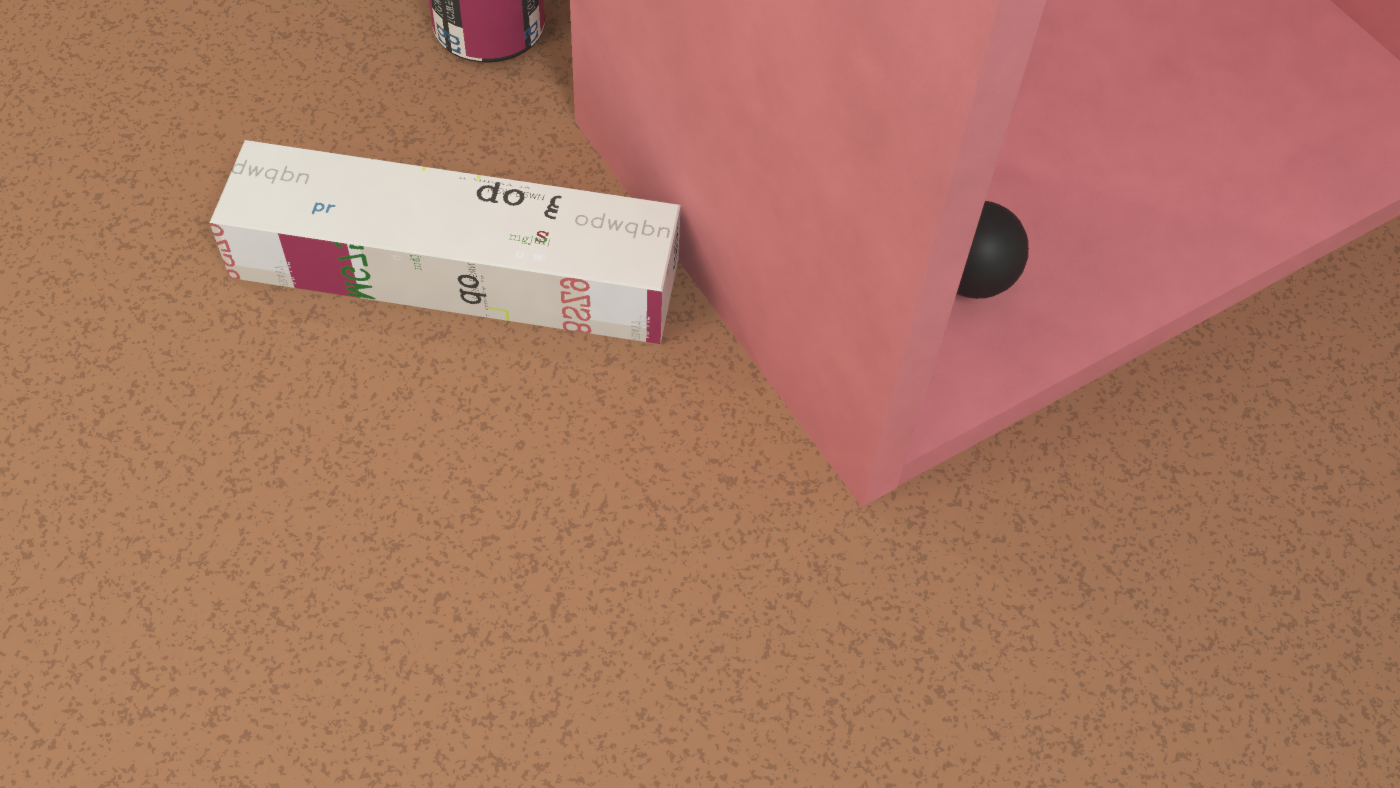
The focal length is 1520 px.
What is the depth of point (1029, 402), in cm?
60.8
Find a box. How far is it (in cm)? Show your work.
Position in the image: (449, 241)
Opposite edges: (217, 204), (674, 275)
Apparent size = √((674 - 217)² + (275 - 204)²) = 462 px
Real size ≈ 18.7 cm
Depth = focal length × real size / apparent size = 1520 × 18.7 / 462 = 61.5 cm
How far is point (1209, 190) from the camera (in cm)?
66.6
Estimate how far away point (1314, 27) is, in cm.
72.4
